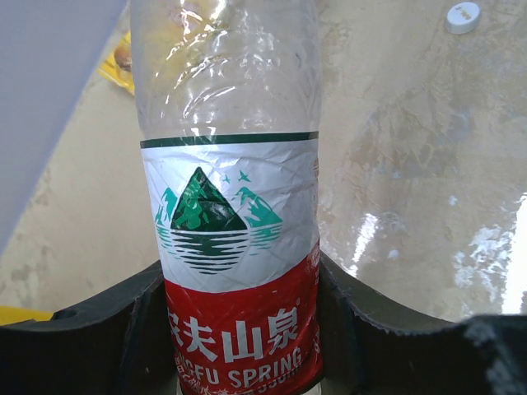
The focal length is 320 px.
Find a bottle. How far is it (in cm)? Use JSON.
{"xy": [227, 80], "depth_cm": 7.9}
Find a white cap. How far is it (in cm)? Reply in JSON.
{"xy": [464, 16], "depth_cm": 32.1}
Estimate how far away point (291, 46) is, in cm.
8.1
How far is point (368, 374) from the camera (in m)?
0.062
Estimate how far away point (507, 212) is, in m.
0.263
